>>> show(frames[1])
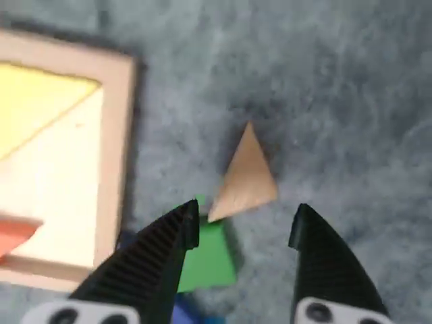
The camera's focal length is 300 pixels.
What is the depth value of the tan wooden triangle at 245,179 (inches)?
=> Around 5.1 inches.
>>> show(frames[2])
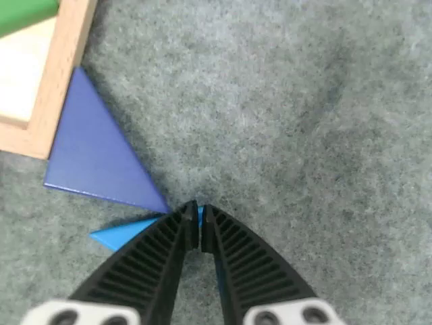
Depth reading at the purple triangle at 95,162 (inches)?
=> Around 4.6 inches.
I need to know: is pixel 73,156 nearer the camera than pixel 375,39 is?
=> Yep.
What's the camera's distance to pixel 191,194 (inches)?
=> Around 5.2 inches.
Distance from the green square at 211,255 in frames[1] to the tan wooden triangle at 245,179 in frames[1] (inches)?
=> Around 1.8 inches.
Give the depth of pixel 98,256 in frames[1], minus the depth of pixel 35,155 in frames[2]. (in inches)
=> 1.3 inches.
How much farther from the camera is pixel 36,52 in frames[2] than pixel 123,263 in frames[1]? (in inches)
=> 1.1 inches.
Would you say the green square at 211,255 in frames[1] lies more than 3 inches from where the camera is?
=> Yep.
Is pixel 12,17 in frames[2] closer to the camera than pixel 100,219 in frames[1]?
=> Yep.
